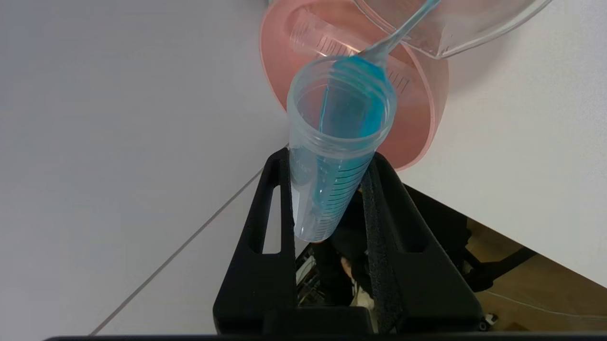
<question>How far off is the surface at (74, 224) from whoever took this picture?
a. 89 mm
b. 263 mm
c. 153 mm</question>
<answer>b. 263 mm</answer>
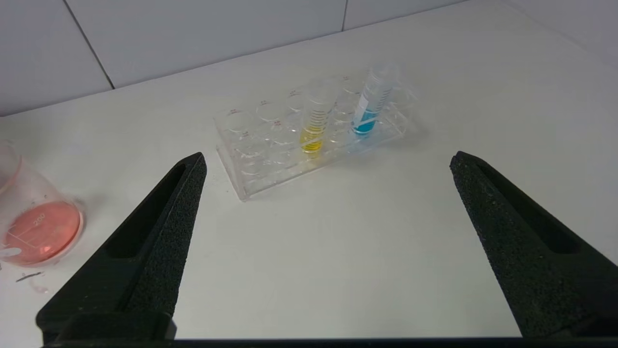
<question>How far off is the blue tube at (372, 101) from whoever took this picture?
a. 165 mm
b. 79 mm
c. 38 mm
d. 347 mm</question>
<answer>d. 347 mm</answer>
